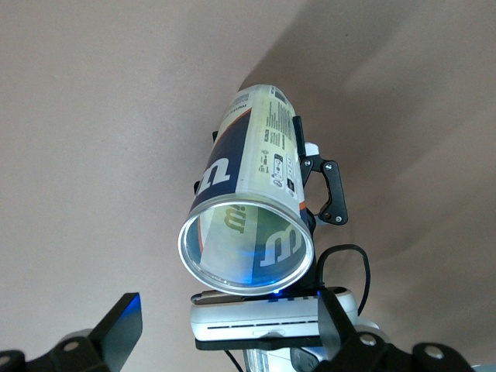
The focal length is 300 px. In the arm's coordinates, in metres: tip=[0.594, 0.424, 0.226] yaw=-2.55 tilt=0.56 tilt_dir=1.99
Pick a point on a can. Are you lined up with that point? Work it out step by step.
Can: at (246, 244)
Going straight down, the gripper lands at: (243, 212)
Gap right in the picture ~ 0.004 m
Gap up in the picture ~ -0.010 m
Picture right, in the arm's axes = (cos(yaw), sin(yaw)) = (cos(-2.55), sin(-2.55)) = (-0.830, -0.558)
Picture up, in the arm's axes = (-sin(yaw), cos(yaw)) = (0.558, -0.830)
Move = gap right * picture right + gap up * picture up = 0.004 * (-0.830, -0.558) + (-0.010) * (0.558, -0.830) = (-0.009, 0.006) m
Target = tip + move = (0.594, 0.424) + (-0.009, 0.006) = (0.585, 0.430) m
Length of the move = sqrt((-0.009)**2 + 0.006**2) = 0.011 m
Lined up (within 0.02 m)? 0.011 < 0.02, so yes
